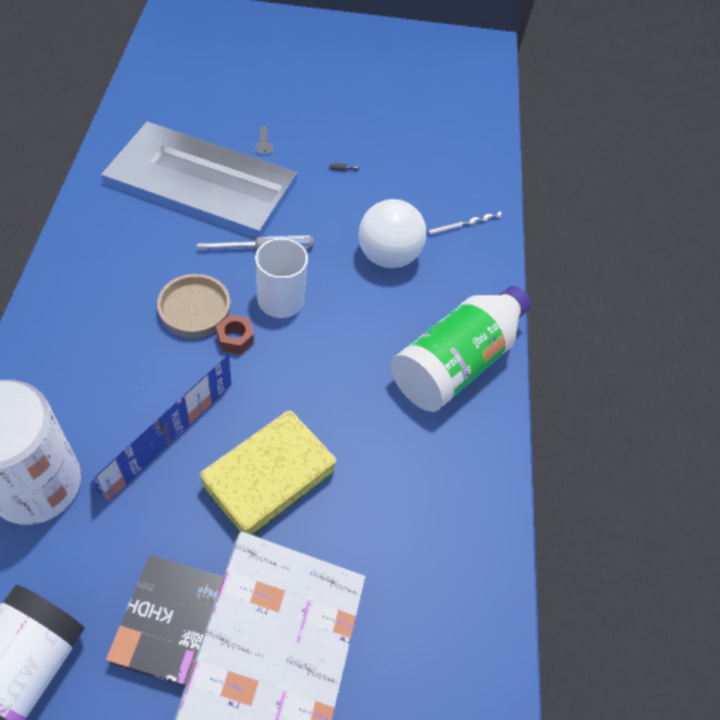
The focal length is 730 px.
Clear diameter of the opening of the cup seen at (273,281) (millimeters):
46
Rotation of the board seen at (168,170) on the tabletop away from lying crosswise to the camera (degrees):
21
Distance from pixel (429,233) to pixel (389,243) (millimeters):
91
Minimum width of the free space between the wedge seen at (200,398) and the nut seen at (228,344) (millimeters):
22
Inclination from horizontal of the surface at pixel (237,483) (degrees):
0
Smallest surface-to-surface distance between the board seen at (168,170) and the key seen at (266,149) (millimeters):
21
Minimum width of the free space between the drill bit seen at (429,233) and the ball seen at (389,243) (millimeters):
28
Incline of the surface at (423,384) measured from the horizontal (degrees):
90
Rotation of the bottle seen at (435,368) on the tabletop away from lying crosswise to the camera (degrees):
45
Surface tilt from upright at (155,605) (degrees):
90
